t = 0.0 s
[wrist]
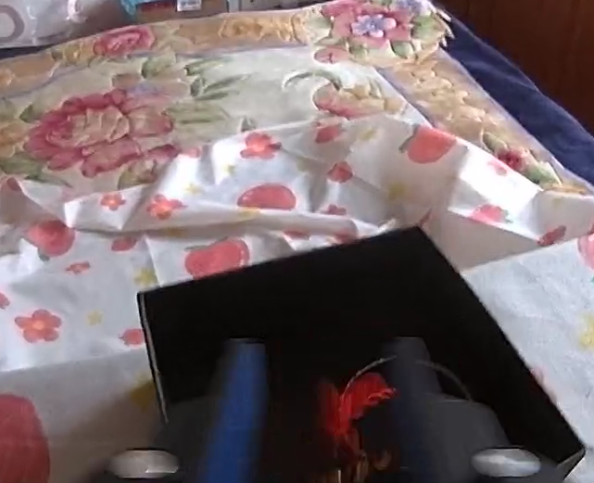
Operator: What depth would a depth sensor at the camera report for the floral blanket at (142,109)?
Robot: ~99.7 cm.
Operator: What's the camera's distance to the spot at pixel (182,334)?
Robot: ~23.2 cm.
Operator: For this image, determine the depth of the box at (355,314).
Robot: ~25.6 cm.
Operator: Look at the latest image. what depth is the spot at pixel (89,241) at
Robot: ~71.8 cm.
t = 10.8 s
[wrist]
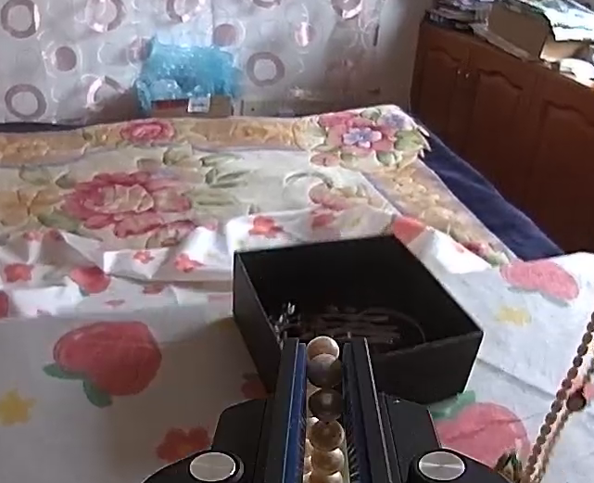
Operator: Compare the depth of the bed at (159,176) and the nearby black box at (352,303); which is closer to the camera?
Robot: The nearby black box.
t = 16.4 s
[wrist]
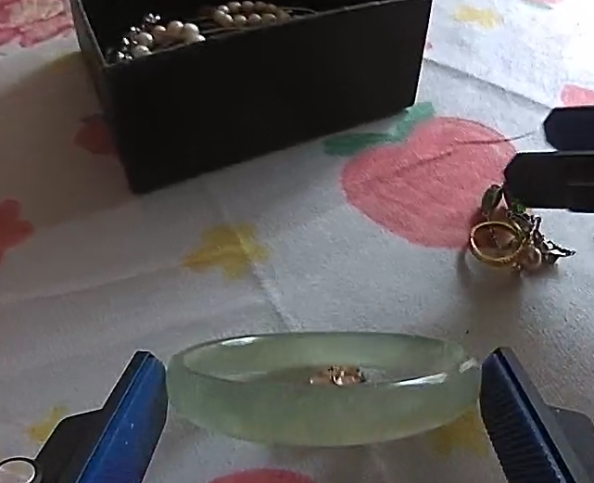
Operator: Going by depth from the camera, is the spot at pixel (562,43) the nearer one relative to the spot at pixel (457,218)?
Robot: No.
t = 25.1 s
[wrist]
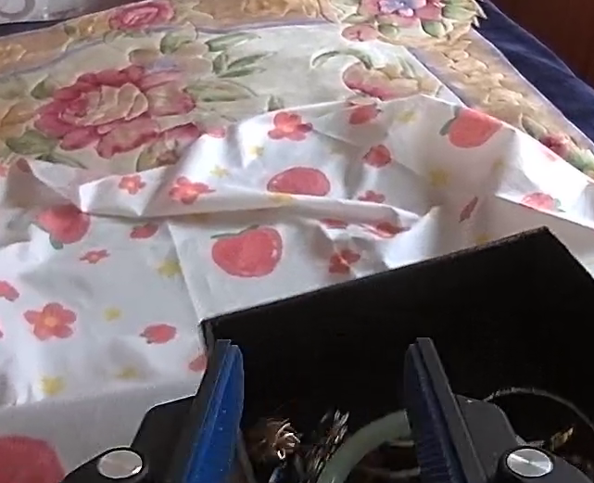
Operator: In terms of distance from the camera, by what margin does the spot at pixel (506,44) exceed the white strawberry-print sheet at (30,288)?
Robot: ~48.1 cm.
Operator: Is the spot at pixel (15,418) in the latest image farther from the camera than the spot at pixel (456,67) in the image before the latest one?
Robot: No.
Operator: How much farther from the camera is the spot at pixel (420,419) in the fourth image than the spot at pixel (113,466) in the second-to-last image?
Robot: 2.0 cm.
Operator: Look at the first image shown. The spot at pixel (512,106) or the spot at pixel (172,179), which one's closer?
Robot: The spot at pixel (172,179).
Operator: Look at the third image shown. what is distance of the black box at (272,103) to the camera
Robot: ~20.6 cm.
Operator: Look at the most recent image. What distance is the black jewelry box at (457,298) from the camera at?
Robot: ~19.0 cm.
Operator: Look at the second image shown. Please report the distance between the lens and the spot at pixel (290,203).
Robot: ~119.7 cm.
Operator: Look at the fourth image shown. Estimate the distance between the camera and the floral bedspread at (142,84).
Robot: ~94.3 cm.
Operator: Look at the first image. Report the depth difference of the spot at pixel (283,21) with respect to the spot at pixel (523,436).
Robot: ~104.9 cm.
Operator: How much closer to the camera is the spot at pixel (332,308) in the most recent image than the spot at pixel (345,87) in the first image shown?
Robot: 87.9 cm.
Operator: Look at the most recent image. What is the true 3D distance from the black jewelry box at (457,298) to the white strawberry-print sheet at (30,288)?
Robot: ~51.7 cm.
